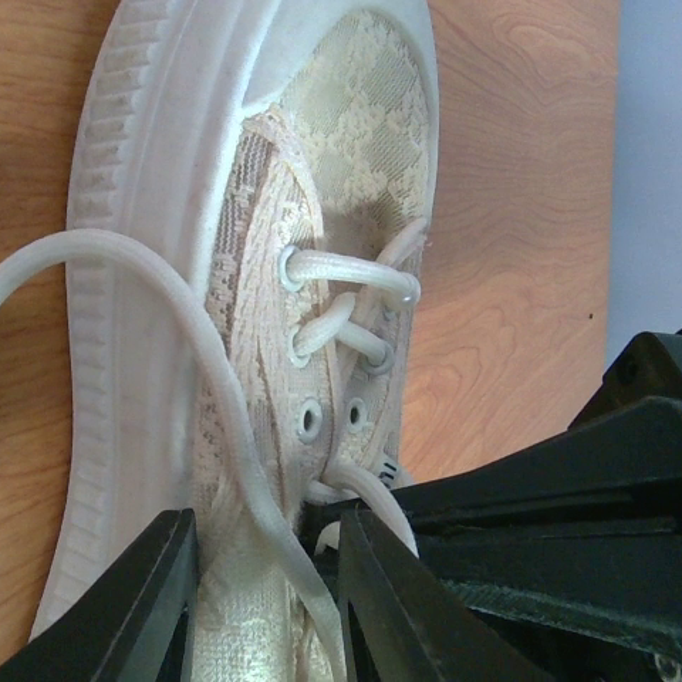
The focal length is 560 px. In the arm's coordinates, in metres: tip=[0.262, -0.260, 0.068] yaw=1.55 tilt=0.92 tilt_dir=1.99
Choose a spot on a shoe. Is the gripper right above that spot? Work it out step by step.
Shoe: pixel (253, 181)
Where the gripper would land: (252, 537)
Gap right in the image ≈ 0.007 m
Gap up in the image ≈ 0.063 m
Image right, in the arm's axes = (cos(yaw), sin(yaw)) = (cos(1.55), sin(1.55)) = (0.021, 1.000)
Image up, in the arm's axes = (-sin(yaw), cos(yaw)) = (-1.000, 0.021)
Move = gap right × image right + gap up × image up = 0.007 × (0.021, 1.000) + 0.063 × (-1.000, 0.021) = (-0.063, 0.008) m
Goal = tip + move = (0.262, -0.260) + (-0.063, 0.008) = (0.199, -0.252) m
Length of the move = √((-0.063)² + 0.008²) = 0.064 m
Lined up (within 0.02 m)? 0.064 ≥ 0.02, so no
